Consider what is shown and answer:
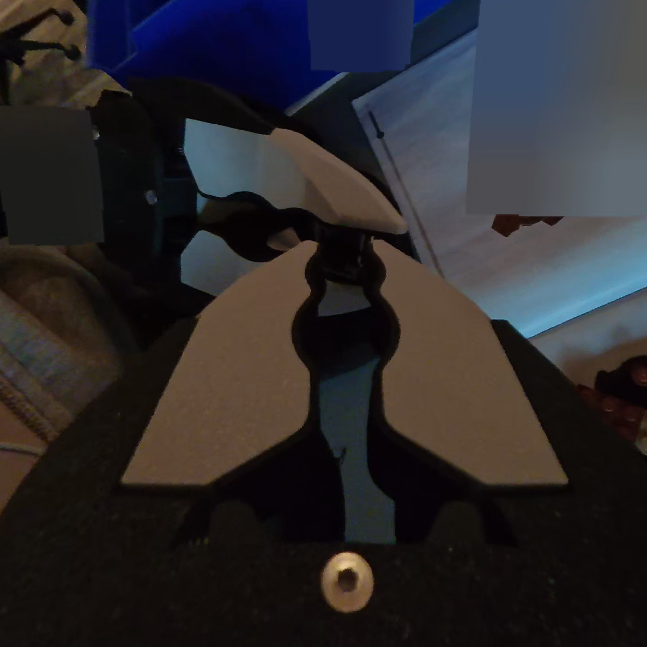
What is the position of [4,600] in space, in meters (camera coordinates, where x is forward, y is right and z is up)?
(0.058, -0.037, -0.031)

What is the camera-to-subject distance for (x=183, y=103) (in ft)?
0.524

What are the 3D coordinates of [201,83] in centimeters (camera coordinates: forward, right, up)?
(15.3, -4.4, 8.8)

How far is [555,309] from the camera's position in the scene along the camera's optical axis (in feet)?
0.644

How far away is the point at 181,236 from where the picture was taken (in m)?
0.192

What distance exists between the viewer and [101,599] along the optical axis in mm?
53

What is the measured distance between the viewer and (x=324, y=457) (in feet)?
0.763

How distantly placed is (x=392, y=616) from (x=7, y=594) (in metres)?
0.045

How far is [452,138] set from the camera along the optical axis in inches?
9.67

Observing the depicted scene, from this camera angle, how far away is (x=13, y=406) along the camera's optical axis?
0.191 metres

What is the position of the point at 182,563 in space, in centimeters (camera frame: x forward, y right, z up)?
(5.5, -1.6, -2.7)

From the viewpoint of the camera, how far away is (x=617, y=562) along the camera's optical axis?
5.6 centimetres

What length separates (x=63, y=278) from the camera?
0.236 m

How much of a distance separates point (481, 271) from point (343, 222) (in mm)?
107
